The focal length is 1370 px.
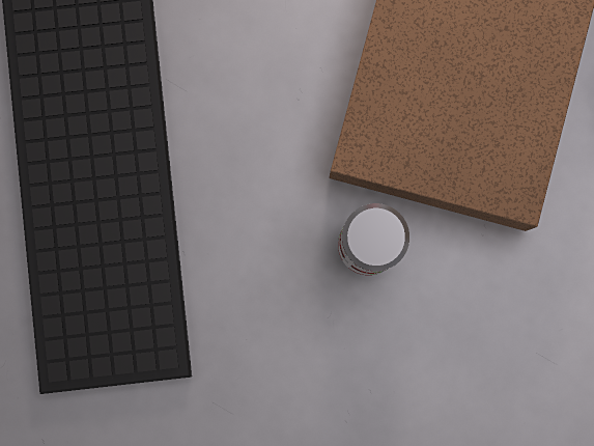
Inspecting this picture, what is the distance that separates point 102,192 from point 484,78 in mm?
342

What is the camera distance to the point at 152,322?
1.183 metres

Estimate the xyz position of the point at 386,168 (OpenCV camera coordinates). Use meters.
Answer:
(0.074, -0.045, 1.142)

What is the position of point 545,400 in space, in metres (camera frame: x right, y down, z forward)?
(0.217, 0.155, 1.192)

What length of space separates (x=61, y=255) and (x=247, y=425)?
0.217 meters

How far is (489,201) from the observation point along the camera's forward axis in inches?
44.86

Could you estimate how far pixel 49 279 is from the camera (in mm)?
1183

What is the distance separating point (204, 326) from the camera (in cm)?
119.7

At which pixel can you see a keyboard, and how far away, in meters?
(95, 182), 1.191 meters

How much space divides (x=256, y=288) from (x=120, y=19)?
0.263m

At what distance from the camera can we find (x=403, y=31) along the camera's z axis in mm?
1149

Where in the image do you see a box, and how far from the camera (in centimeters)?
[468,80], 114.6 centimeters

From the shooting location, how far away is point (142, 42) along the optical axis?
1.199 meters

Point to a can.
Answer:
[373, 239]

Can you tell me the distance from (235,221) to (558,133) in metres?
0.289

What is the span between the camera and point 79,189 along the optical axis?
3.898 feet

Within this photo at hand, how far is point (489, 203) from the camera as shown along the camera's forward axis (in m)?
1.139
